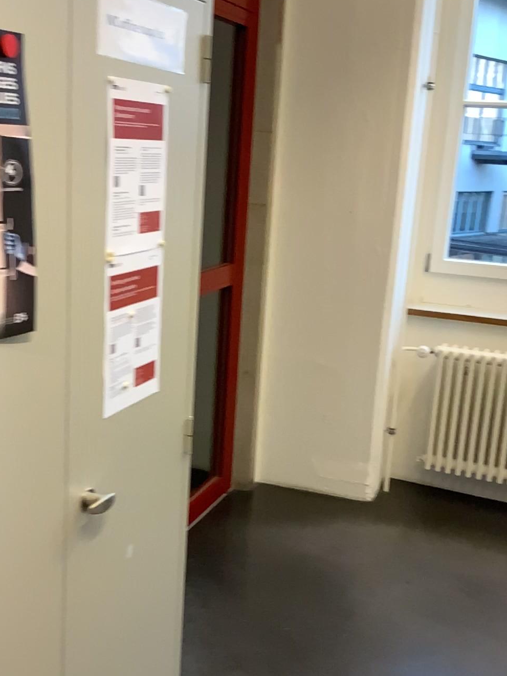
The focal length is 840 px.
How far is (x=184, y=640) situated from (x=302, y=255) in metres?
1.80

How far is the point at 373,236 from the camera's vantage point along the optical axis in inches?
145

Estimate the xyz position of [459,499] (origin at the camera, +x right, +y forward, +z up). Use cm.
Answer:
(99, 407, -78)

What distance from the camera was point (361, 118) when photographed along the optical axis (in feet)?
11.8

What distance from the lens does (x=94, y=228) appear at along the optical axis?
1359mm

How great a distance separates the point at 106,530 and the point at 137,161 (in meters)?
0.69

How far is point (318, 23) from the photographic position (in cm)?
356

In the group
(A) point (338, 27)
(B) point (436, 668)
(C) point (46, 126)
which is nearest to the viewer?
(C) point (46, 126)

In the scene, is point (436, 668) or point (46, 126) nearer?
point (46, 126)

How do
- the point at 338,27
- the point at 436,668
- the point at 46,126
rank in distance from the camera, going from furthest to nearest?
the point at 338,27 > the point at 436,668 > the point at 46,126

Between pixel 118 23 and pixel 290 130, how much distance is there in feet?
7.80

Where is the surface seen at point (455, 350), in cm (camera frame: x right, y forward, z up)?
(94, 391, -6)

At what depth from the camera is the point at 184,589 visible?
3.04 meters

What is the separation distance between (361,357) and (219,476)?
844 mm

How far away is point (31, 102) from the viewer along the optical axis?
3.84ft

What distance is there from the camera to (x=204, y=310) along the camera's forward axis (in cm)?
374

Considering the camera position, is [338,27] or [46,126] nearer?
[46,126]

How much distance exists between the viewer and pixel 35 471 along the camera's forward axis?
1.32 meters

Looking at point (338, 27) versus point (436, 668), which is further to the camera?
point (338, 27)

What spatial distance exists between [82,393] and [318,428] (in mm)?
2616

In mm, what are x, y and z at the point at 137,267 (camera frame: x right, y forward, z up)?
(-216, 1552, 131)

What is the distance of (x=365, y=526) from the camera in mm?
3702

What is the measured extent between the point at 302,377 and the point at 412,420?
1.95 feet
